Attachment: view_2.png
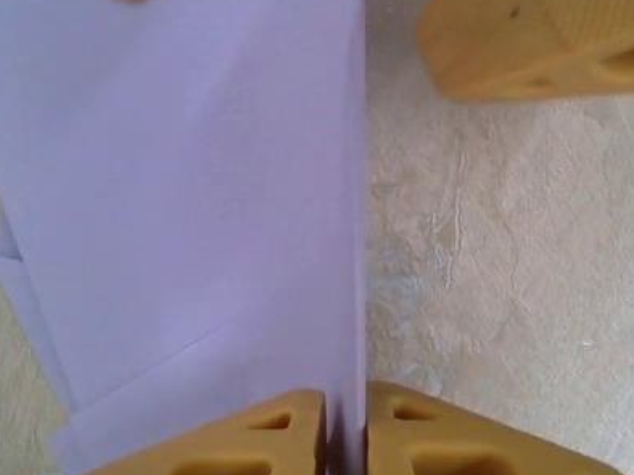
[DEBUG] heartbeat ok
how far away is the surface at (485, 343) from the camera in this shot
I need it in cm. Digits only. 12.0
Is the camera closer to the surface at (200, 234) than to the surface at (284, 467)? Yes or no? No.
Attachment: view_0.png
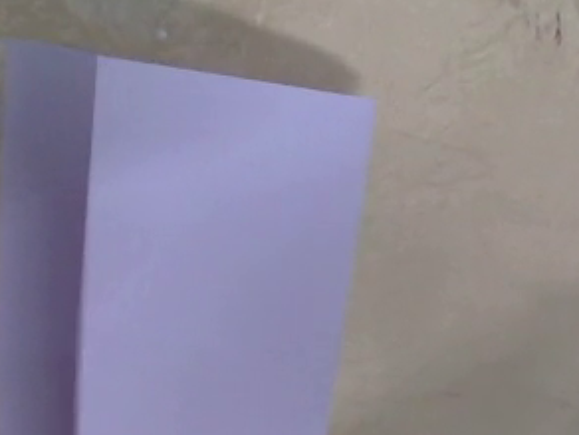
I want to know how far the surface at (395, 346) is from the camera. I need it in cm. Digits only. 24.8
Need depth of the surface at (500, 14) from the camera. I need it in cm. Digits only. 25.3
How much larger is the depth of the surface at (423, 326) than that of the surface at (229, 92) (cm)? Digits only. 11.2
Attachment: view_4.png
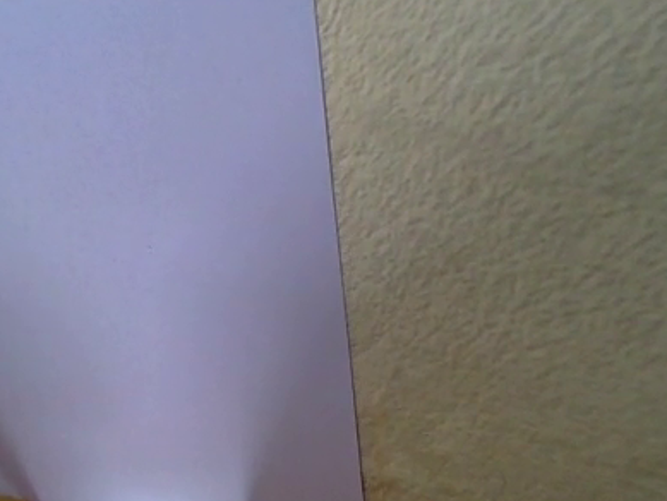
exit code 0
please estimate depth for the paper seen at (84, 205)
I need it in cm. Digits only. 8.2
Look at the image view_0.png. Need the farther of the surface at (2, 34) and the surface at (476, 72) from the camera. surface at (476, 72)
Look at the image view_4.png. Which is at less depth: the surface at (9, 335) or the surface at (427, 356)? surface at (427, 356)
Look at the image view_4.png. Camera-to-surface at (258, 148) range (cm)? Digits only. 6.8
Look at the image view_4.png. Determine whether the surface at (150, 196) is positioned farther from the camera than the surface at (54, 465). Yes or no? No.
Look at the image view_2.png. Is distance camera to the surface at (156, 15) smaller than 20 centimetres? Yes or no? Yes.
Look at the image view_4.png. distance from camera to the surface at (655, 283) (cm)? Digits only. 5.1
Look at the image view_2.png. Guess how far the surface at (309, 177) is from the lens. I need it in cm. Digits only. 12.9
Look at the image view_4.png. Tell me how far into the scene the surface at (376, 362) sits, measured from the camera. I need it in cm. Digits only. 6.8
